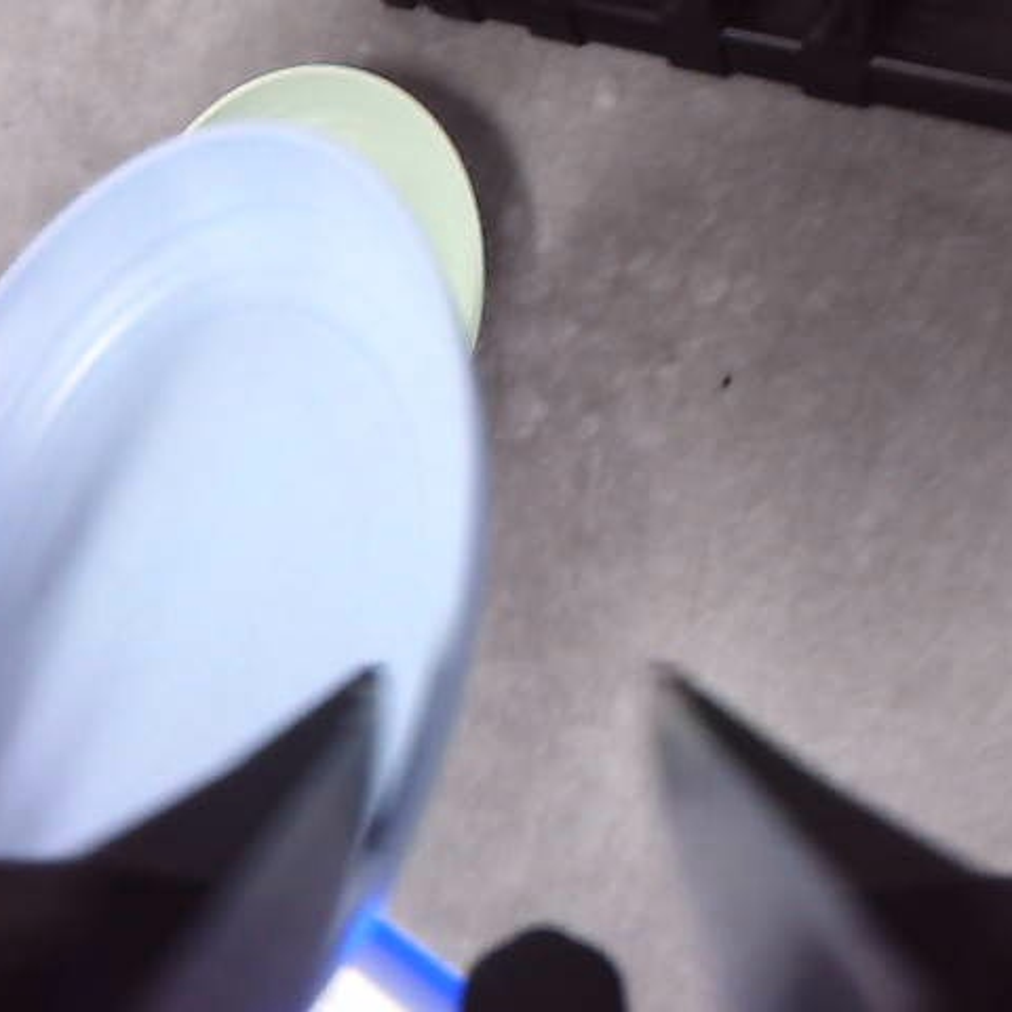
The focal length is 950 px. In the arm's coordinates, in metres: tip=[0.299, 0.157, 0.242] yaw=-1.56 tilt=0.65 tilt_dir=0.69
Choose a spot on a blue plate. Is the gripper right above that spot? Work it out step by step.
Blue plate: at (157, 483)
Spot straight below the gripper: (816, 664)
Gap right in the image ≈ -0.106 m
Gap up in the image ≈ 0.042 m
Image right, in the arm's axes = (cos(yaw), sin(yaw)) = (cos(-1.56), sin(-1.56)) = (0.011, -1.000)
Image up, in the arm's axes = (-sin(yaw), cos(yaw)) = (1.000, 0.011)
Move = gap right × image right + gap up × image up = -0.106 × (0.011, -1.000) + 0.042 × (1.000, 0.011) = (0.041, 0.106) m
Goal = tip + move = (0.299, 0.157) + (0.041, 0.106) = (0.340, 0.263) m
Distance to move = √(0.041² + 0.106²) = 0.114 m
Lined up (within 0.02 m)? 0.114 ≥ 0.02, so no
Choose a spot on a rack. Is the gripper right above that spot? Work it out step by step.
Rack: at (850, 55)
Spot straight below the gripper: (816, 664)
Gap right in the image ≈ 0.021 m
Gap up in the image ≈ 0.199 m
Image right, in the arm's axes = (cos(yaw), sin(yaw)) = (cos(-1.56), sin(-1.56)) = (0.011, -1.000)
Image up, in the arm's axes = (-sin(yaw), cos(yaw)) = (1.000, 0.011)
Move = gap right × image right + gap up × image up = 0.021 × (0.011, -1.000) + 0.199 × (1.000, 0.011) = (0.199, -0.019) m
Goal = tip + move = (0.299, 0.157) + (0.199, -0.019) = (0.498, 0.138) m
Distance to move = √(0.199² + (-0.019)²) = 0.200 m
Lined up (within 0.02 m)? 0.200 ≥ 0.02, so no
